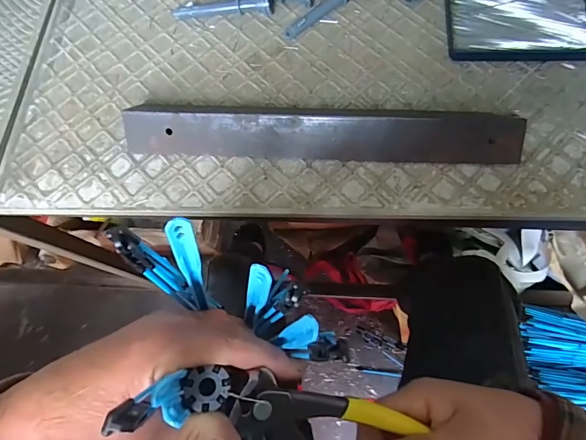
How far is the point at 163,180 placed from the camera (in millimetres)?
329

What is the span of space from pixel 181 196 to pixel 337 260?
0.761 m

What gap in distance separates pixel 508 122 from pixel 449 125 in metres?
0.044

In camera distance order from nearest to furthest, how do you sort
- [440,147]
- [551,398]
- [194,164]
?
[551,398] → [440,147] → [194,164]

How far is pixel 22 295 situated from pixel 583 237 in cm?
136.1

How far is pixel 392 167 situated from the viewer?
31.1 centimetres

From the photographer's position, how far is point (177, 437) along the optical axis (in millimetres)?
192

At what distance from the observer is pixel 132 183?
0.331 metres

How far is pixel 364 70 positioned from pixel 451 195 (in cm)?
13.6

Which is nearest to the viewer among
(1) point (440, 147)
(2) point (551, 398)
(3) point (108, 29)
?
(2) point (551, 398)

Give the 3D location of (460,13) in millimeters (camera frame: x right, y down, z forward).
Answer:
(154, -190, 346)

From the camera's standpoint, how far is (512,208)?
292 millimetres

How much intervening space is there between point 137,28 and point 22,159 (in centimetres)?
15.8

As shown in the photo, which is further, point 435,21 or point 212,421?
point 435,21

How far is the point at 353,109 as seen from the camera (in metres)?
0.334

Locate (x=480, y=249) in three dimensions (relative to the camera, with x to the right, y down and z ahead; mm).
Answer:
(415, 66, 846)

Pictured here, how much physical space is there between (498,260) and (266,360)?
733 mm

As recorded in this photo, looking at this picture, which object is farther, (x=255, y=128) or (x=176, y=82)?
(x=176, y=82)

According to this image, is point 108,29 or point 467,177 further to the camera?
point 108,29

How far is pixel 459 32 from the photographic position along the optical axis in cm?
33.8

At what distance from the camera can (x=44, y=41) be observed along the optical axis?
0.386 meters

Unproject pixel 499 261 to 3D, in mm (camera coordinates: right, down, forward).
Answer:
(430, 86, 793)

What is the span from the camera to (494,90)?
32.2cm
